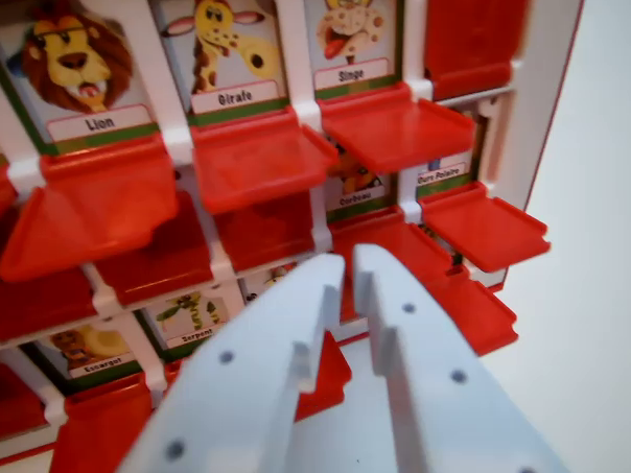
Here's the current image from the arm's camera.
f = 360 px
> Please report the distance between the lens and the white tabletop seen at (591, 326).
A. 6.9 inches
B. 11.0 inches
A. 6.9 inches
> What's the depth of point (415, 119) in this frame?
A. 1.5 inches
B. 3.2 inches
B. 3.2 inches
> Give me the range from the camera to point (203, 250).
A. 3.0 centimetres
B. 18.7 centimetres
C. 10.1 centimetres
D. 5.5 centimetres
C. 10.1 centimetres
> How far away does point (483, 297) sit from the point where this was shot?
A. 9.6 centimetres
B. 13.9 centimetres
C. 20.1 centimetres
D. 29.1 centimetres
B. 13.9 centimetres
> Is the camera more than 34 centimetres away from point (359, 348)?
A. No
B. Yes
A. No
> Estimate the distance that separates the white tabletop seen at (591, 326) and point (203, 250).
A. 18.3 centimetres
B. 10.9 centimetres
A. 18.3 centimetres
